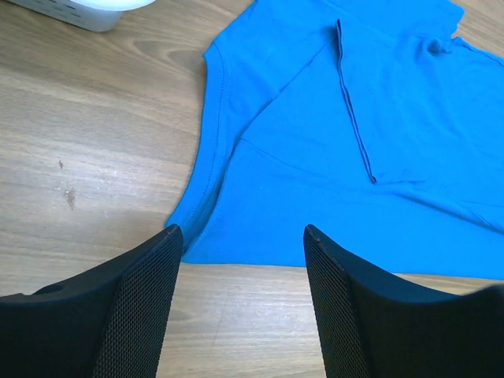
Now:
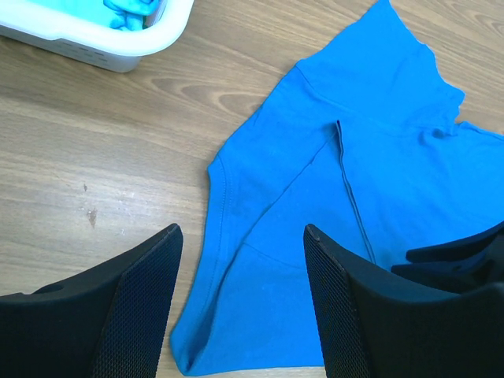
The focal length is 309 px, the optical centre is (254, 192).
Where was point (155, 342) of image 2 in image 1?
on the gripper
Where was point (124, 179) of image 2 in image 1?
[105, 156]
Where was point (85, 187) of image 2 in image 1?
[61, 164]
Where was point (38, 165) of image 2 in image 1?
[3, 139]
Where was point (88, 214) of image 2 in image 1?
[66, 194]
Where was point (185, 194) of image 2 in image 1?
[173, 172]
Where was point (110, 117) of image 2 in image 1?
[87, 85]
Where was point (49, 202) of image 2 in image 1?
[19, 181]
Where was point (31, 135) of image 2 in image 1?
out of view
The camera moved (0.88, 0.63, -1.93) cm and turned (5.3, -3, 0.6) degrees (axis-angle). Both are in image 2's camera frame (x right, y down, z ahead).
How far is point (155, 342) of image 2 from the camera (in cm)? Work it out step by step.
Same point in image 1: it moves with the camera, so can't triangulate
Depth ≈ 10.9 cm
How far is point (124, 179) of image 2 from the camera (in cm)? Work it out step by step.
Same point in image 1: (105, 156)
Lens distortion: small
Corrected for the turn = (105, 156) rotated by (-5.3, 3, -0.6) degrees = (125, 187)
Disparity in y = 187 − 179 = 8 px, too small to triangulate
Depth ≈ 26.0 cm
